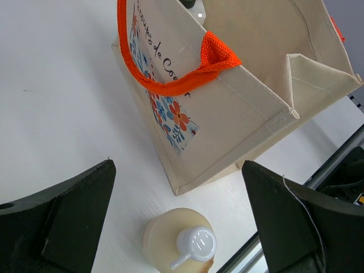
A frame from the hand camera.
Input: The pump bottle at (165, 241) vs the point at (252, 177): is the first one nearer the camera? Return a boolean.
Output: False
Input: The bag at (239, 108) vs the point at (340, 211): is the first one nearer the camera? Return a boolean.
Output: False
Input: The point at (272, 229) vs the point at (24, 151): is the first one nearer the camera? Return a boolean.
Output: True
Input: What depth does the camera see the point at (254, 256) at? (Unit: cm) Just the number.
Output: 37.3
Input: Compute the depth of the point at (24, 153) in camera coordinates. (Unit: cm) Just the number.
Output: 33.7
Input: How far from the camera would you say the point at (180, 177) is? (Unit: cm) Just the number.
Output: 37.4
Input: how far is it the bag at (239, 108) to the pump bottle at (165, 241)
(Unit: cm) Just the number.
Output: 15.5
